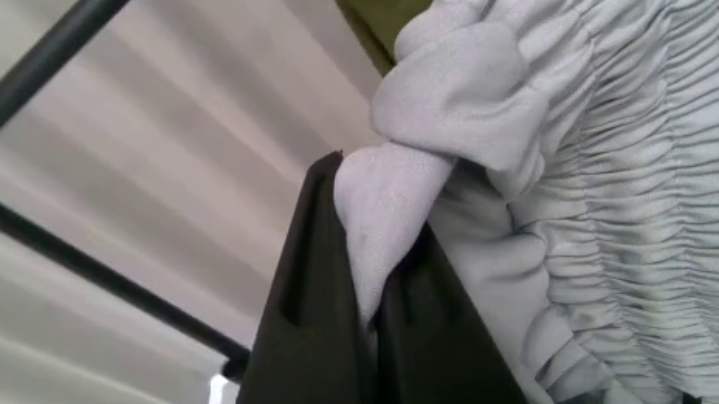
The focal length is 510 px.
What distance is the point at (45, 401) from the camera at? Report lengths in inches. 51.6 inches.
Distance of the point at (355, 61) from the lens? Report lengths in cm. 123.3 centimeters.
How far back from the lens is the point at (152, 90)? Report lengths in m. 1.064 meters.
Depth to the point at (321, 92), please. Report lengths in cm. 124.2 centimeters.
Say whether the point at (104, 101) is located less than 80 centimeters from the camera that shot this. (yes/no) No.
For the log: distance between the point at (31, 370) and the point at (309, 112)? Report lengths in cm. 100.2 centimeters.
